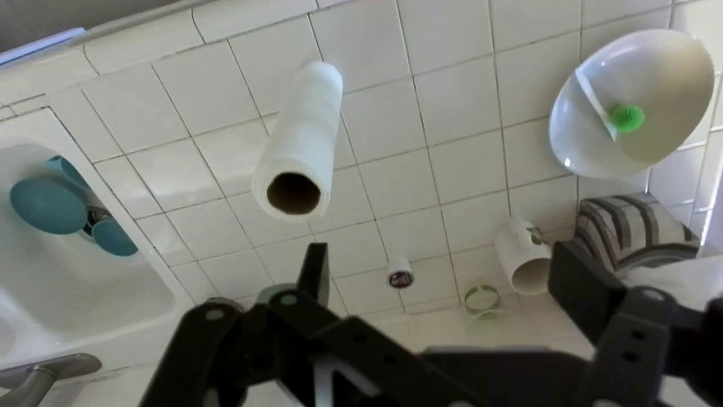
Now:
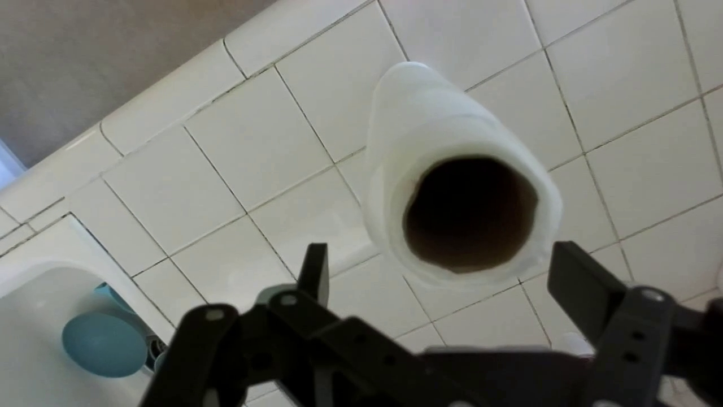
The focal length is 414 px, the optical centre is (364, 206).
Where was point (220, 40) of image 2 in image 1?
[189, 10]
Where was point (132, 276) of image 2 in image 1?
[93, 162]
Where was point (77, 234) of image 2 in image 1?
[51, 123]
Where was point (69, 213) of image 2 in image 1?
[47, 107]
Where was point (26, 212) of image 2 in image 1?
[9, 98]
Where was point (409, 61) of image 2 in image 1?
[323, 62]
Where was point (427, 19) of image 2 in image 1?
[340, 37]
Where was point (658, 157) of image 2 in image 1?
[471, 159]
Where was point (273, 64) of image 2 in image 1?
[227, 39]
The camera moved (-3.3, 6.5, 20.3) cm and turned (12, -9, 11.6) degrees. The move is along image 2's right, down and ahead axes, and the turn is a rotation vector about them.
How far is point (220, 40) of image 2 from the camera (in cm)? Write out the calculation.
In image 1: (189, 10)
Lens distortion: small
Corrected for the turn = (189, 10) rotated by (-12, 9, -11.6) degrees = (246, 143)
Parallax in y = 143 − 40 = 103 px
Pixels from centre = 143 − 206 = -63 px
Depth = (focal length × move down − pixels from centre × move ahead) ÷ parallax = (414 × 6.5 − (-63) × 20.3) ÷ 103 = (2691 − (-1278.9)) ÷ 103 = 3969.9 ÷ 103 = 38.5 cm
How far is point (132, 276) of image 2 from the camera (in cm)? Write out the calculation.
In image 1: (93, 162)
Lens distortion: small
Corrected for the turn = (93, 162) rotated by (-12, 9, -11.6) degrees = (180, 294)
Parallax in x = 180 − 132 = 48 px
Pixels from centre = 180 − 364 = -184 px
Depth = (focal length × move right − pixels from centre × move ahead) ÷ parallax = (414 × (-3.3) − (-184) × 20.3) ÷ 48 = (-1366.2 − (-3735.2)) ÷ 48 = 2369 ÷ 48 = 49.4 cm
